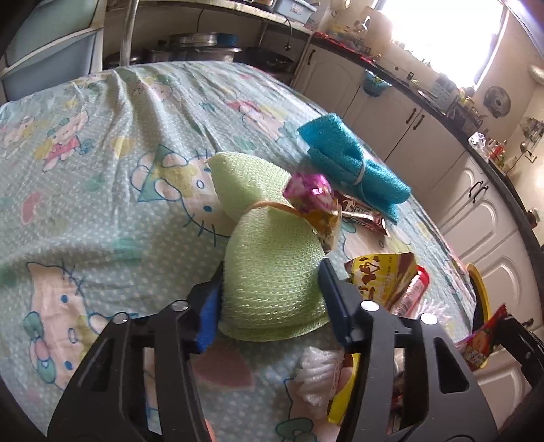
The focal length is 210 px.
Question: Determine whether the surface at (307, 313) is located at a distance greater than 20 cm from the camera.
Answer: no

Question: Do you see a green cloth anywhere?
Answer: yes

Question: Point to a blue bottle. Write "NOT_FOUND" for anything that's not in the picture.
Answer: NOT_FOUND

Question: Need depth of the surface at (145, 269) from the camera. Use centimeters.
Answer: about 11.4 cm

